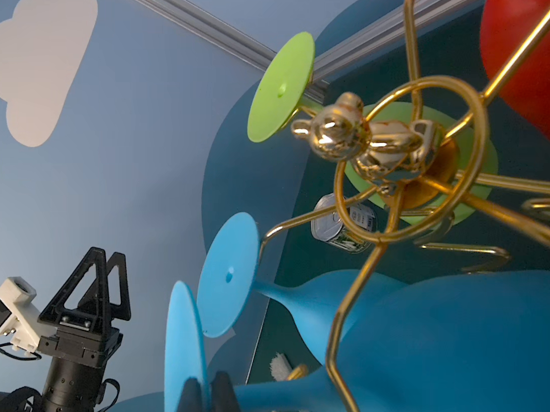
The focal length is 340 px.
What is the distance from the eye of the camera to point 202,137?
71.5 centimetres

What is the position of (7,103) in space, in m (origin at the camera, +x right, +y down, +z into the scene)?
(-0.481, -0.174, 0.521)

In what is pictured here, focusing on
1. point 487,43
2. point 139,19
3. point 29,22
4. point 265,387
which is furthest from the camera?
point 139,19

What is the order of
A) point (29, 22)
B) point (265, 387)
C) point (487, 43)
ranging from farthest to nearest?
point (29, 22), point (487, 43), point (265, 387)

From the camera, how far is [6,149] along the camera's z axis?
0.522 m

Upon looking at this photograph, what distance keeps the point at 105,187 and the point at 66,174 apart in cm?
7.5

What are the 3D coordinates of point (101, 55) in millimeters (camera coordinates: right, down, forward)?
(-338, -277, 603)

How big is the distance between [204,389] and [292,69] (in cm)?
20.1

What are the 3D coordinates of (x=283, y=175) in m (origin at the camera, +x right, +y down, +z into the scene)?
(0.009, -0.067, 0.799)

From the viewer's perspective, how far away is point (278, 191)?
0.795 metres

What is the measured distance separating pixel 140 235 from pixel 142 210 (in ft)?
0.156

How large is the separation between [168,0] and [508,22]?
624 millimetres

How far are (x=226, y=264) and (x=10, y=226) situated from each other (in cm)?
53.6

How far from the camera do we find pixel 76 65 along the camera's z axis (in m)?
0.580

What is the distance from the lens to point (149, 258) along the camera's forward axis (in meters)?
0.661

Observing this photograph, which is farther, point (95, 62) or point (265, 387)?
point (95, 62)

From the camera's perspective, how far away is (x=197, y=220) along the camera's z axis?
0.713 m

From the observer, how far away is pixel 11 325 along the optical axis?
0.307 m

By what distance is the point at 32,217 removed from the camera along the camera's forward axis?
54.7cm

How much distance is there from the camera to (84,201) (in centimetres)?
59.4

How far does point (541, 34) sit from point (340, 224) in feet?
1.365

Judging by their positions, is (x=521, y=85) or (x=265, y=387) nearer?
(x=265, y=387)

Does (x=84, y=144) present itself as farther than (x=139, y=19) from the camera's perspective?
No
